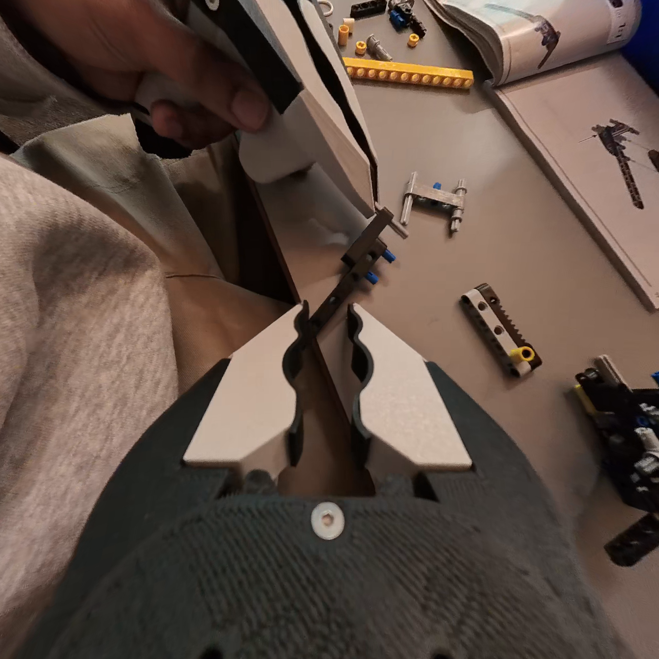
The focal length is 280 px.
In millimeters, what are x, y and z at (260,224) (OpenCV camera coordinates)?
(-52, -79, 209)

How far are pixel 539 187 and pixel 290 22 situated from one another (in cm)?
18.2

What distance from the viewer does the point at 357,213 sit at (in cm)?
17.4

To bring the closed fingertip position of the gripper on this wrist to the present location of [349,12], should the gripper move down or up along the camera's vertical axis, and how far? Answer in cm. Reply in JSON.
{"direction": "up", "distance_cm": 23.4}

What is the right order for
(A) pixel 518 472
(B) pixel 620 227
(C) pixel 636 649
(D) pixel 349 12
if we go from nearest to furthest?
(A) pixel 518 472 < (C) pixel 636 649 < (B) pixel 620 227 < (D) pixel 349 12

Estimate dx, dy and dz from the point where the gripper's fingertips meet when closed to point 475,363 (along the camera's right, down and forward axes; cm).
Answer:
(8.3, 3.4, 0.5)

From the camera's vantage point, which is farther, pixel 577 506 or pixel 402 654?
pixel 577 506

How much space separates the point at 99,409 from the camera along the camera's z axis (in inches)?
4.19

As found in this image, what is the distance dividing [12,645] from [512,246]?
0.28m

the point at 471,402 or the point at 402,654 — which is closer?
the point at 402,654

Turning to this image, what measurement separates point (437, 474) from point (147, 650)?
0.06 metres

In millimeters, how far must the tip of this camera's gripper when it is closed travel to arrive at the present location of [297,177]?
89

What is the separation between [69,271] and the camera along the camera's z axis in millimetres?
112

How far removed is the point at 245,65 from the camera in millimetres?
114

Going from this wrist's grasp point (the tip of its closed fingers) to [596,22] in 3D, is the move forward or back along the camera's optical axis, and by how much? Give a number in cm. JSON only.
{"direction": "forward", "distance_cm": 4.8}

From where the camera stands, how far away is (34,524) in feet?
0.29

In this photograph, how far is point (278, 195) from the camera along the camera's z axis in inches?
6.80

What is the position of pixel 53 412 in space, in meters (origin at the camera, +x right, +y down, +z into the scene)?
(-0.100, 0.030, 0.100)

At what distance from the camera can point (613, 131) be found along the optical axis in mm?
205

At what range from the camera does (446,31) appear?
220 mm

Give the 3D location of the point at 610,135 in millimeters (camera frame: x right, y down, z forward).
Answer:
(207, -143, 204)

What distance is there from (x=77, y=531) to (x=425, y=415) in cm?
12.2

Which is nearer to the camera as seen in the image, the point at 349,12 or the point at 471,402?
the point at 471,402

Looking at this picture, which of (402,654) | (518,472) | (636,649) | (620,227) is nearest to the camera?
(402,654)

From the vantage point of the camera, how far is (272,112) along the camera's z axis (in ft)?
0.41

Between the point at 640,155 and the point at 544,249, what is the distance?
11.7 centimetres

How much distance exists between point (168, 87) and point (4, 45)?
0.226 feet
